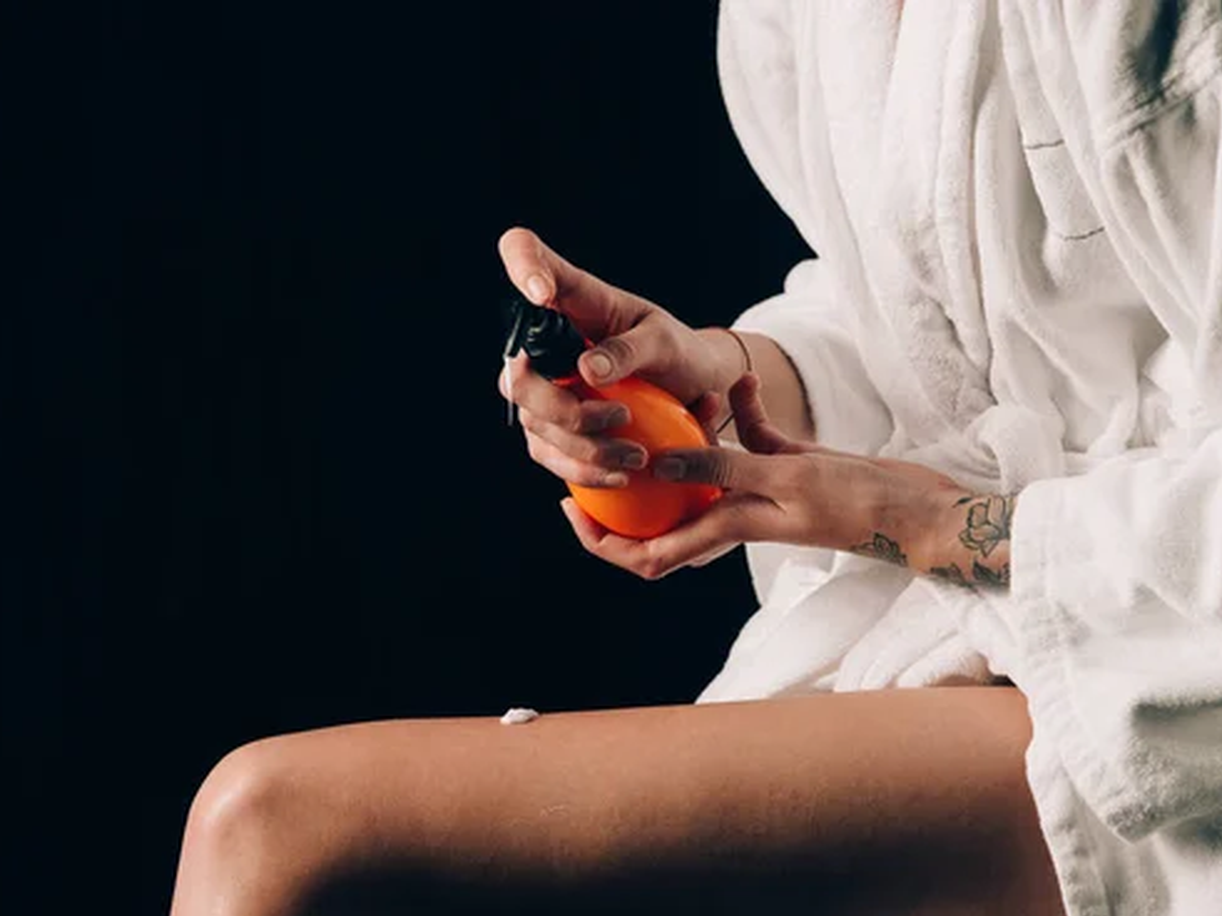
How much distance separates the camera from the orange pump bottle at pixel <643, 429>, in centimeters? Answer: That's 132.3 cm.
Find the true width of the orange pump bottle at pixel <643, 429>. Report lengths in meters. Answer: 0.068 m
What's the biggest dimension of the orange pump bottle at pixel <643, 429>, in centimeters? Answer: Probably 14.0 cm.
